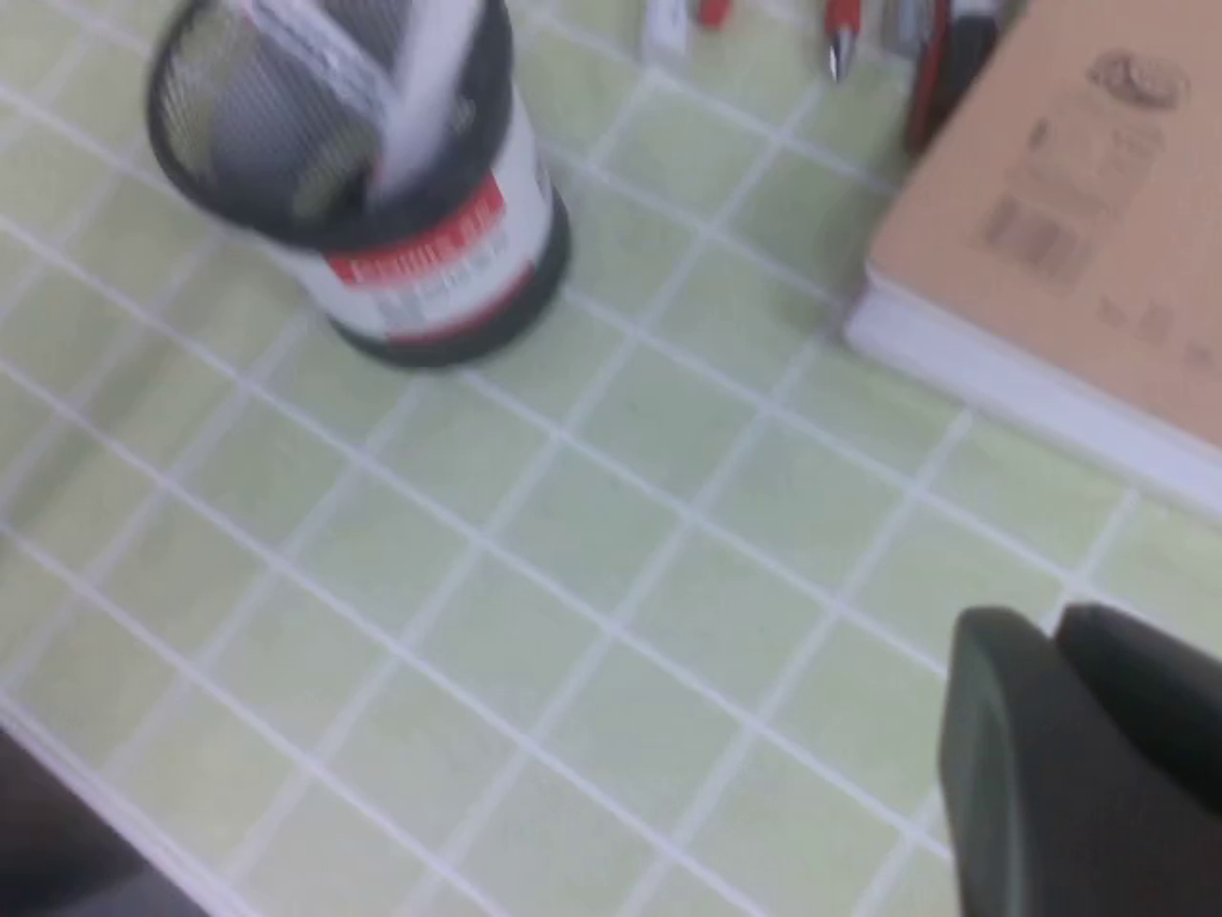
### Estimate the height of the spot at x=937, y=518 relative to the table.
Around 0.0 cm

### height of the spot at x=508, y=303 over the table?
Around 3.2 cm

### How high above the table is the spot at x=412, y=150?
Around 9.3 cm

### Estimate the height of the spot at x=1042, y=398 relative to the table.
Around 2.1 cm

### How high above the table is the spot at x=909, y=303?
Around 2.8 cm

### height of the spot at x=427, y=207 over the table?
Around 8.9 cm

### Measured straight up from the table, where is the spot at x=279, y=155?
Around 8.0 cm

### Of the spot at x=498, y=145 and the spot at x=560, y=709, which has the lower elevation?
The spot at x=560, y=709

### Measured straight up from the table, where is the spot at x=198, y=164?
Around 8.9 cm

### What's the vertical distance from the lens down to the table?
Around 31.9 cm

